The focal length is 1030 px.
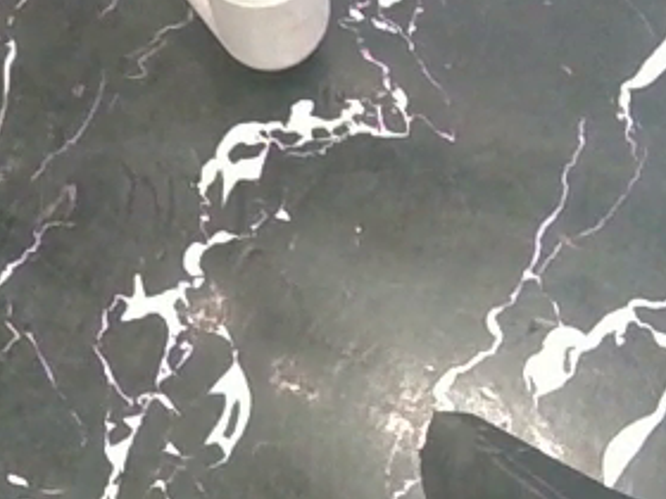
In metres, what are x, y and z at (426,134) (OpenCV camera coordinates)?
(0.026, -0.033, 0.312)

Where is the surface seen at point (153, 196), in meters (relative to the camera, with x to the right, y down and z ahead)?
(-0.055, -0.016, 0.309)

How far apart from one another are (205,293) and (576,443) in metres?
0.11

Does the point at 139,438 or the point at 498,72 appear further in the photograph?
the point at 498,72

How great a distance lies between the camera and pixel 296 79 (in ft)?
1.04

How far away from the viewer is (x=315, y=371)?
0.29 meters

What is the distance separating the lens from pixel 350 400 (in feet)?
0.95

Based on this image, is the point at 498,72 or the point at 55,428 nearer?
the point at 55,428

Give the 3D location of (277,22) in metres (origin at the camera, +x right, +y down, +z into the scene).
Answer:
(-0.016, -0.061, 0.283)

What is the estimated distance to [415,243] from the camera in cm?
30.3

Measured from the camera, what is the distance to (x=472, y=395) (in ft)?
0.95

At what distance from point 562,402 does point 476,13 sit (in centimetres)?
11.8

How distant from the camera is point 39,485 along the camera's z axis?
28.6 centimetres

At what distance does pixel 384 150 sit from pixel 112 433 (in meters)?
0.11

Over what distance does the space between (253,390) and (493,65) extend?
0.389 ft

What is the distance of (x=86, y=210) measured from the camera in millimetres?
309

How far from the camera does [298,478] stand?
28.5 centimetres

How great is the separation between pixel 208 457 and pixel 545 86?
0.14m

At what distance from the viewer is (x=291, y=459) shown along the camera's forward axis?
286 millimetres

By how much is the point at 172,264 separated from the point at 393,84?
0.278ft
